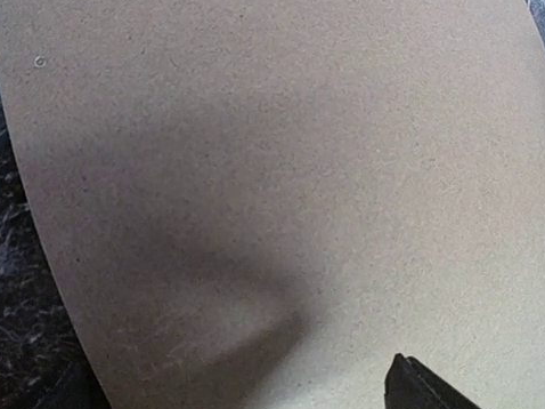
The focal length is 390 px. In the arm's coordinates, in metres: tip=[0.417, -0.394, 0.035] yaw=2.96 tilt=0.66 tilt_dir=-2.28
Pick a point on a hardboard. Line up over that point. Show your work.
Hardboard: pixel (291, 137)
Going straight down, the gripper lands at: (217, 367)
Gap right in the image ≈ 0.026 m
Gap up in the image ≈ 0.071 m
Image right, in the arm's axes = (cos(yaw), sin(yaw)) = (cos(2.96), sin(2.96)) = (-0.984, 0.181)
Image up, in the arm's axes = (-sin(yaw), cos(yaw)) = (-0.181, -0.984)
Move = gap right × image right + gap up × image up = 0.026 × (-0.984, 0.181) + 0.071 × (-0.181, -0.984) = (-0.038, -0.065) m
Target = tip + move = (0.417, -0.394) + (-0.038, -0.065) = (0.379, -0.459) m
Length of the move = √((-0.038)² + (-0.065)²) = 0.075 m
Lined up before the move (within 0.02 m)? 0.075 ≥ 0.02, so no
